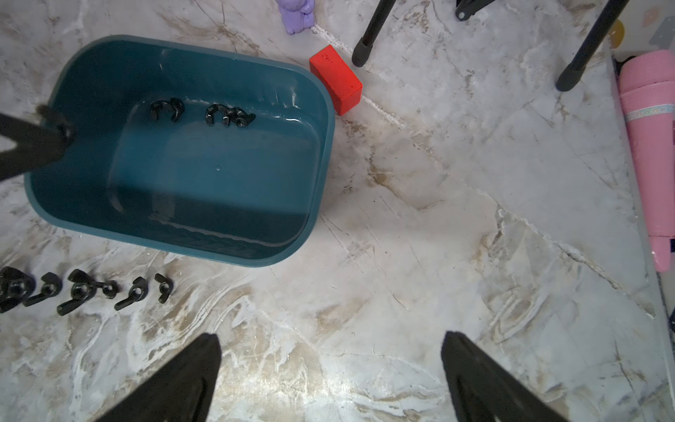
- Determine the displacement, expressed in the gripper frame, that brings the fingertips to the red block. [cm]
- 0.2 centimetres right, 9.2 centimetres up, 21.2 centimetres forward
